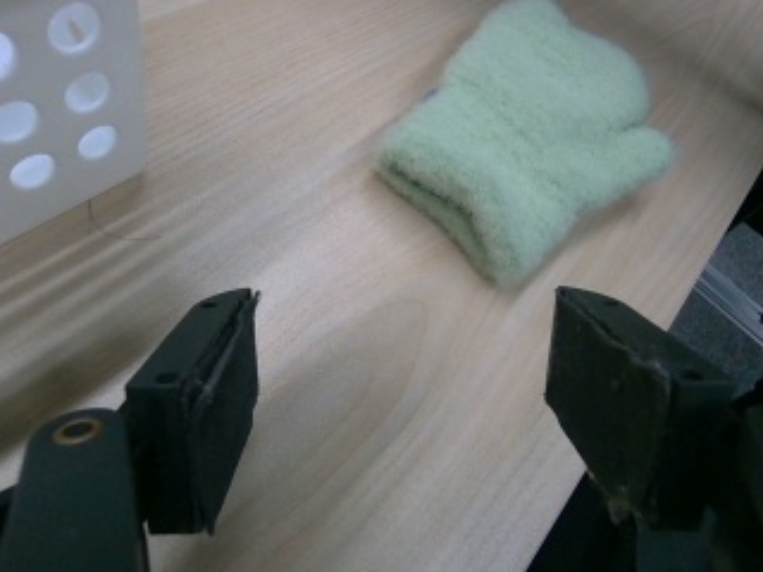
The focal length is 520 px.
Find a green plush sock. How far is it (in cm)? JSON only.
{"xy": [520, 148], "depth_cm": 17.1}
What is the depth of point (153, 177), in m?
0.14
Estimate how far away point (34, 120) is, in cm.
9.8
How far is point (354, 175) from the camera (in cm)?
16.3
